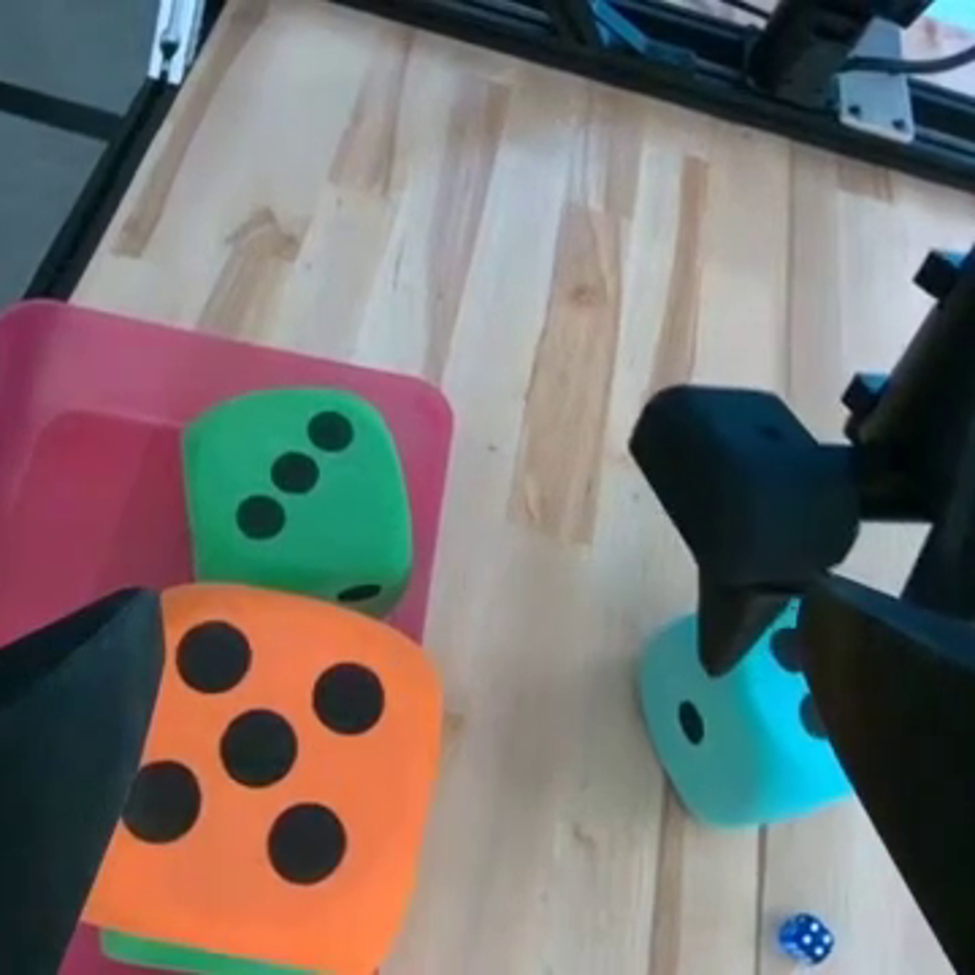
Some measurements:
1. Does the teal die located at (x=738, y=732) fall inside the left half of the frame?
no
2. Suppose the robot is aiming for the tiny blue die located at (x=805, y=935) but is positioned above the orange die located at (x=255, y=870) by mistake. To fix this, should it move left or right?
right
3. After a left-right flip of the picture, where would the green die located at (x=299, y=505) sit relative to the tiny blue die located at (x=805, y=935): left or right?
right
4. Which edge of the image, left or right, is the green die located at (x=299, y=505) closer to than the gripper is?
left
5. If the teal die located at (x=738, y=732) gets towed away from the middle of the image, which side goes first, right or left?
right
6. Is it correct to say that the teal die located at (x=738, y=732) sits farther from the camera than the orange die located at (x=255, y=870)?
yes
